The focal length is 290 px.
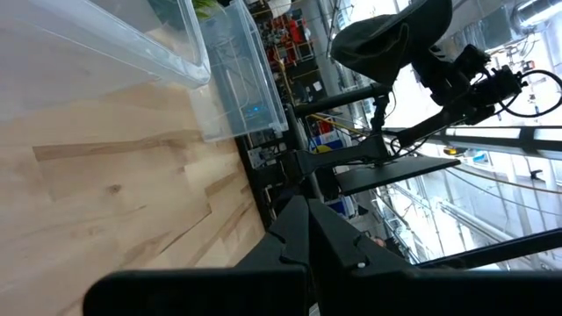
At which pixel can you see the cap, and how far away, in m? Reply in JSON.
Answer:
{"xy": [385, 44], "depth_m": 0.556}

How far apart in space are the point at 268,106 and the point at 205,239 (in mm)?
232

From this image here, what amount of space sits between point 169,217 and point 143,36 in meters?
0.269

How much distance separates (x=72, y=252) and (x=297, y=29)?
5161mm

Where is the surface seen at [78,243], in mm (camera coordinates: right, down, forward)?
(-158, 64, 217)

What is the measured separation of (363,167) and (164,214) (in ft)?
3.543

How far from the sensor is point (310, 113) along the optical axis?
118.7 centimetres

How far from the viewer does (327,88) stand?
4837mm

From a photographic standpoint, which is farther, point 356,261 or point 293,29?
point 293,29

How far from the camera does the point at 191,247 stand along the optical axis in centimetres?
37.3

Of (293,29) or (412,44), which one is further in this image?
(293,29)

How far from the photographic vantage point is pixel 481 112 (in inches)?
23.49

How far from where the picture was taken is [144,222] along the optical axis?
0.293 metres

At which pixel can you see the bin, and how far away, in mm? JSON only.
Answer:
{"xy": [237, 71], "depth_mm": 457}

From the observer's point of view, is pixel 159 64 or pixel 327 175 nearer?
pixel 159 64

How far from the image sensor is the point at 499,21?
2.368 meters

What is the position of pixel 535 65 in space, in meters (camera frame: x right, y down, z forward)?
(2.074, -0.786, 2.318)

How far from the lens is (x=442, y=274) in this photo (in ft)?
0.119

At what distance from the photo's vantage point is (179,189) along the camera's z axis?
1.271ft
